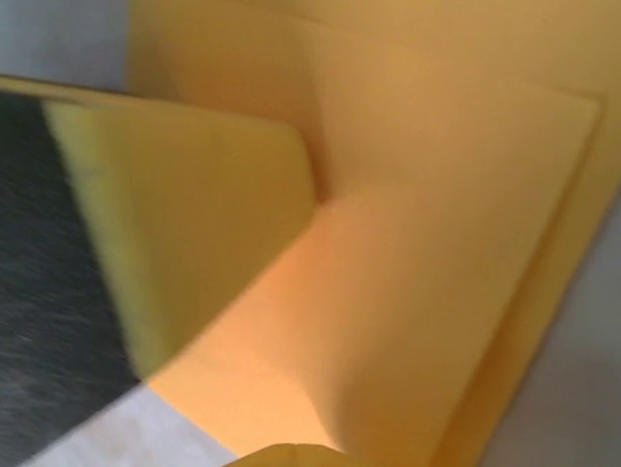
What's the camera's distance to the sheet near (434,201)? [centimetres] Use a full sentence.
From where the picture was taken, the sheet near (434,201) is about 7.8 cm away.
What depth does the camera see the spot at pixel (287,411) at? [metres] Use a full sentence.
The spot at pixel (287,411) is at a depth of 0.106 m.
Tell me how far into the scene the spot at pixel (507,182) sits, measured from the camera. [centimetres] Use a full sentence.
The camera sees the spot at pixel (507,182) at a depth of 7.1 cm.
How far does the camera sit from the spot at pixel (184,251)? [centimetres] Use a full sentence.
The distance between the lens and the spot at pixel (184,251) is 6.2 cm.
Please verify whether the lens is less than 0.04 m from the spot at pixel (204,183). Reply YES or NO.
NO
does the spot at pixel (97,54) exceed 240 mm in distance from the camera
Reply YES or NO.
NO
